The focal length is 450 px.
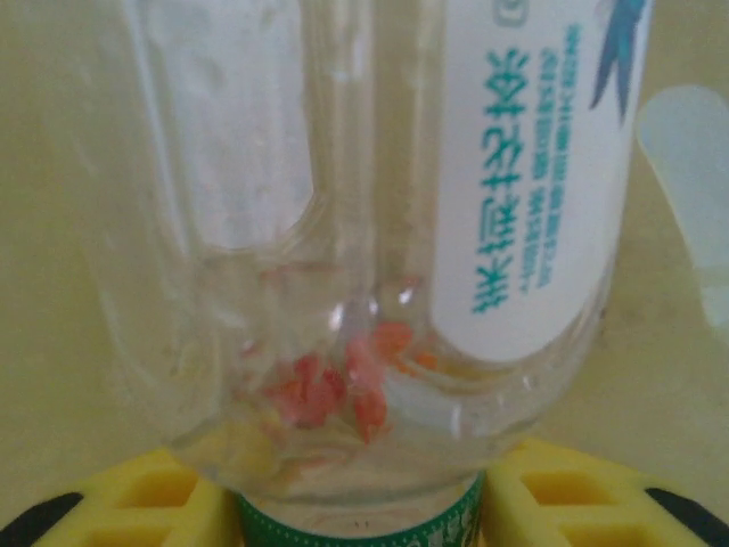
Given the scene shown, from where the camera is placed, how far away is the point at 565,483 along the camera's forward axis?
0.07 meters

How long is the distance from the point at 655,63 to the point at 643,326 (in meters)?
0.09

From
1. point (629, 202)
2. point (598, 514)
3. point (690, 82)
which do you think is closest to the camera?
point (598, 514)

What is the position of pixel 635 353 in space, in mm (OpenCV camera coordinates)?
(108, 31, 173)

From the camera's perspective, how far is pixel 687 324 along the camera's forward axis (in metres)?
0.16

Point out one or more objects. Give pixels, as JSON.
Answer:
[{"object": "clear bottle", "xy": [376, 228]}]

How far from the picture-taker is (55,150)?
15.7 cm

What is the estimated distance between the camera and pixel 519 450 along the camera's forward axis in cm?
7.4

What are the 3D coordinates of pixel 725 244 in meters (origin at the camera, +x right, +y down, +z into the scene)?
(0.124, -0.010, 0.149)

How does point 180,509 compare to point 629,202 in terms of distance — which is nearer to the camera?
point 180,509

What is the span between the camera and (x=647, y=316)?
168mm

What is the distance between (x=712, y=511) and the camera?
14.5cm

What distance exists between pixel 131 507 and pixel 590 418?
0.18 meters

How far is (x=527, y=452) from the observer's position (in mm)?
74

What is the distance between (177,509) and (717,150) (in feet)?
0.55

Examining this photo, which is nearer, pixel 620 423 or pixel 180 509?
pixel 180 509

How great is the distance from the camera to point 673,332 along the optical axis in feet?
0.53

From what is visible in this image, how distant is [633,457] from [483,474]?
13.5cm
